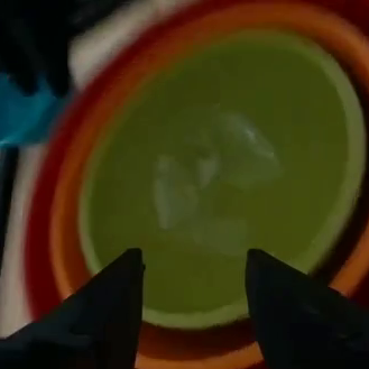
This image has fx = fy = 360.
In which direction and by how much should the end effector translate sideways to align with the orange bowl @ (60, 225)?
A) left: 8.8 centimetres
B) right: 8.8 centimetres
A
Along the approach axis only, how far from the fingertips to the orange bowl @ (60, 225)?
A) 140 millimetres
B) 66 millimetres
A
